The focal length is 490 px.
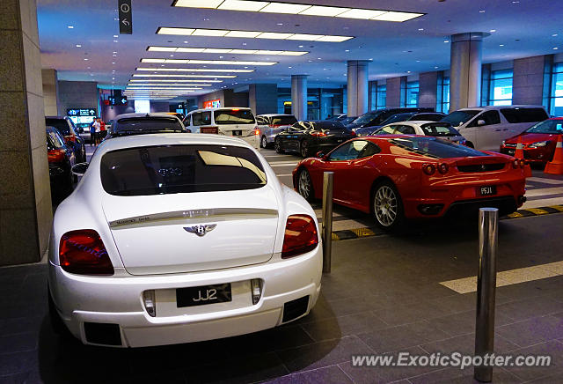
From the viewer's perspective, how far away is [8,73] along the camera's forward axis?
5012mm

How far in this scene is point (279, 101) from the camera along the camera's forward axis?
5775cm

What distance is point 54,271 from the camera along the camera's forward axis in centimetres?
292

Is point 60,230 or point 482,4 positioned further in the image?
point 482,4

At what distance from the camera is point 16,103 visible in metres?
5.08

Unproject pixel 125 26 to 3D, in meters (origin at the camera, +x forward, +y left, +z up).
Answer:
(13.16, 4.22, 4.46)

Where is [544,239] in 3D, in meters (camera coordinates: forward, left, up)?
(6.27, -3.39, -0.61)

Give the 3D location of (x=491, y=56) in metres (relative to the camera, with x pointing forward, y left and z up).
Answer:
(32.38, -13.95, 8.98)

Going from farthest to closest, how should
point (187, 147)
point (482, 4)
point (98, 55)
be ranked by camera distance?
point (98, 55) > point (482, 4) > point (187, 147)

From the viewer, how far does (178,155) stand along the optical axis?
389cm

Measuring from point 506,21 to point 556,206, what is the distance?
14077 millimetres

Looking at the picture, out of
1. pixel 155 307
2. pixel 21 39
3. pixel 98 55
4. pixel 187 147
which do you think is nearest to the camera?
pixel 155 307

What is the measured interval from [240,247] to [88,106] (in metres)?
47.2

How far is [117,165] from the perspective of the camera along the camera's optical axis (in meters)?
3.71

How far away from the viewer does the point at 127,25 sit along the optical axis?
13.2m

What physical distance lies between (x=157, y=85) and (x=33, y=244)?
49.7 metres

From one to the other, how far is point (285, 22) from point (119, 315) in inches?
697

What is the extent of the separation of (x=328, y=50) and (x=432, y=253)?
927 inches

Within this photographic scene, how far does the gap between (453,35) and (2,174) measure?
2236 centimetres

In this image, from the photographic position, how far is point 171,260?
279 cm

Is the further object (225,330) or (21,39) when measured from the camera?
(21,39)

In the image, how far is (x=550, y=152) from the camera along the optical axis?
13.5 metres

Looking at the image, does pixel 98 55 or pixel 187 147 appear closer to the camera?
pixel 187 147
